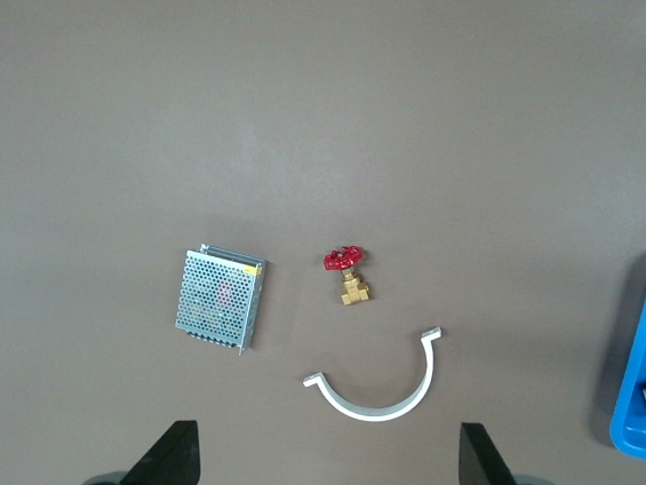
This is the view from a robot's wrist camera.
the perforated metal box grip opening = 0.108 m.
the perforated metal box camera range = 0.591 m.
